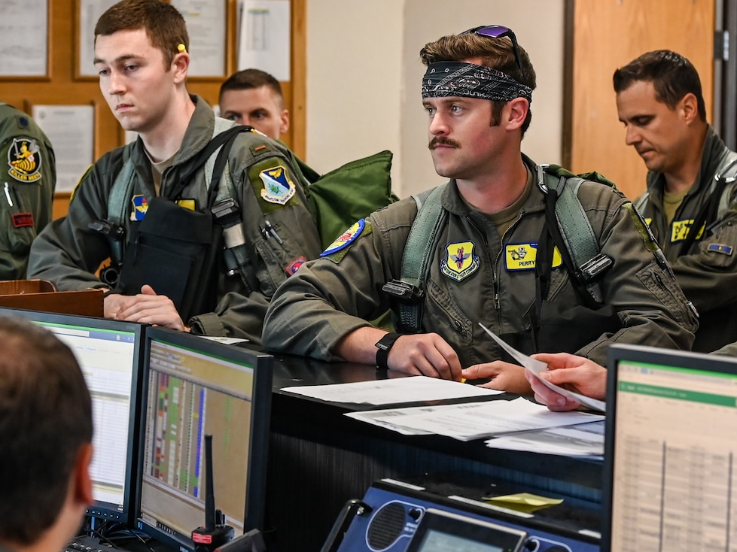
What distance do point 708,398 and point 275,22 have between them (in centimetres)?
569

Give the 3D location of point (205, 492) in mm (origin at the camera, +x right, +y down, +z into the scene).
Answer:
(-259, 345, 2445)

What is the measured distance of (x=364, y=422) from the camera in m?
2.51

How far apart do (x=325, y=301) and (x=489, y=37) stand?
2.44 ft

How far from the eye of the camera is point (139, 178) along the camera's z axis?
4227 mm

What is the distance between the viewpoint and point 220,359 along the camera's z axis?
2.43 metres

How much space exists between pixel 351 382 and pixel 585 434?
64 cm

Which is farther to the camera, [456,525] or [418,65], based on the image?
[418,65]

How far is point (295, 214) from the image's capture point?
4.08 metres

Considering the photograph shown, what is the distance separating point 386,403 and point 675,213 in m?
2.42

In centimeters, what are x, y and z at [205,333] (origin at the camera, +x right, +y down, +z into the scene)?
(-40, 14, 379)

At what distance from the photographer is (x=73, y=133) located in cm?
678

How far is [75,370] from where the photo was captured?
141 centimetres

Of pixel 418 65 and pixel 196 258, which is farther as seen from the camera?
pixel 418 65

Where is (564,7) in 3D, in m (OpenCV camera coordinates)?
(1.03, -1.42, 8.07)

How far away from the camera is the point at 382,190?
13.5ft

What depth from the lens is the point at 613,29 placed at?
8275 millimetres

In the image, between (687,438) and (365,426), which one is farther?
(365,426)

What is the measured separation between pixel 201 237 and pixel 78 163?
2923 millimetres

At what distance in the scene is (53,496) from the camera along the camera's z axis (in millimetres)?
1359

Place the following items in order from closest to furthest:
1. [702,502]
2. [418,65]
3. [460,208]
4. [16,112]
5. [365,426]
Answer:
1. [702,502]
2. [365,426]
3. [460,208]
4. [16,112]
5. [418,65]

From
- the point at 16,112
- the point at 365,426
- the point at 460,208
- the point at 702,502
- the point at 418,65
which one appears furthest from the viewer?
the point at 418,65

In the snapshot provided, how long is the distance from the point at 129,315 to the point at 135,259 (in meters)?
0.33
